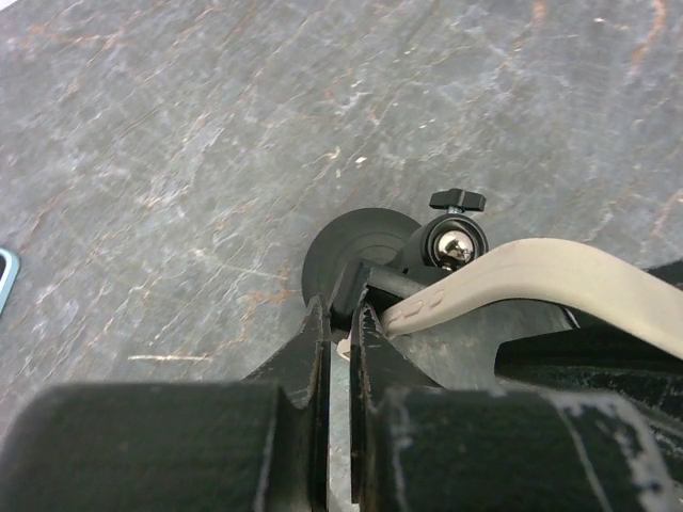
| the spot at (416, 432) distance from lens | 3 cm |
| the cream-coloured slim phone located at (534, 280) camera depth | 7 cm |
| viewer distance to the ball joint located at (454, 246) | 16 cm |
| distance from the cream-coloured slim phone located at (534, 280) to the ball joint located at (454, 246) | 9 cm |
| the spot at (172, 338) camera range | 34 cm |
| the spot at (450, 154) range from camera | 37 cm |
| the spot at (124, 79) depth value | 39 cm |
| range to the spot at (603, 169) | 36 cm |
